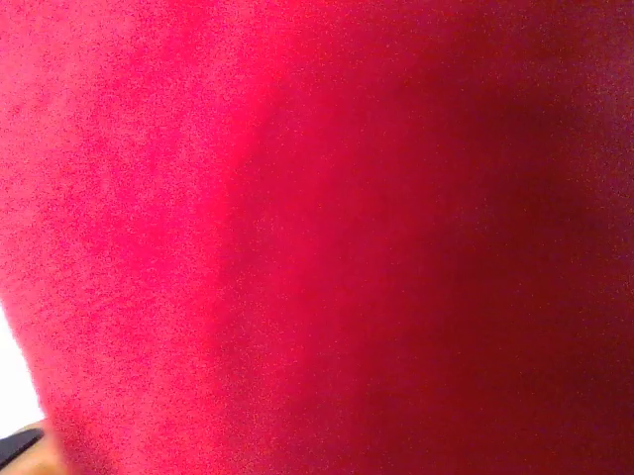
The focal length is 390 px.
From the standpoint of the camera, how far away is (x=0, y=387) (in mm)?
122
